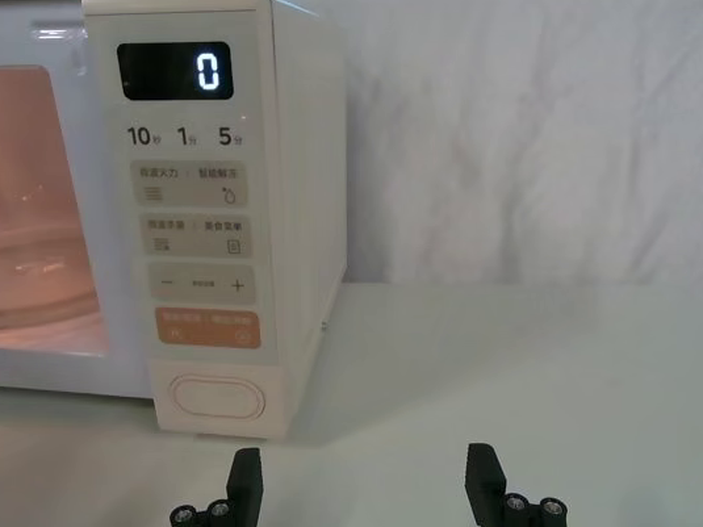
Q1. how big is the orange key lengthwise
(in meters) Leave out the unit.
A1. 0.058

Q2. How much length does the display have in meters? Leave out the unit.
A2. 0.051

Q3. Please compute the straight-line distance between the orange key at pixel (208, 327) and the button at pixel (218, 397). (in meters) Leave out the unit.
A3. 0.046

